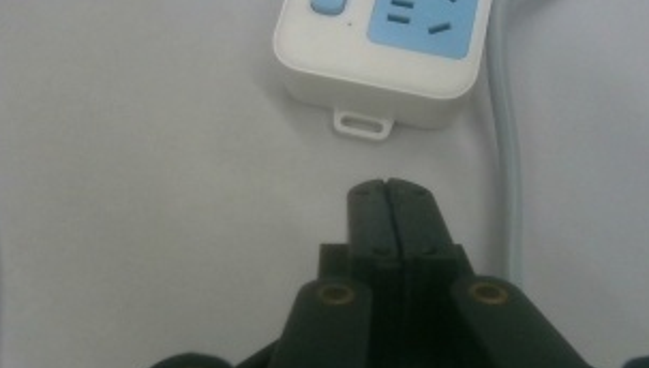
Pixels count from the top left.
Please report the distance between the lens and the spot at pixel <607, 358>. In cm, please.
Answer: Somewhere near 15.3cm.
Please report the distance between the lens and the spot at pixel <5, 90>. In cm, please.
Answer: Somewhere near 19.5cm.
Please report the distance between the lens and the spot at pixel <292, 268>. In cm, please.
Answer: Somewhere near 16.8cm.
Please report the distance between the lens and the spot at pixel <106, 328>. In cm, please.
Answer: Somewhere near 16.8cm.
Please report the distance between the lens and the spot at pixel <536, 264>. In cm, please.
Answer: Somewhere near 16.2cm.
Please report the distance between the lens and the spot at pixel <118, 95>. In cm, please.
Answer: Somewhere near 19.1cm.
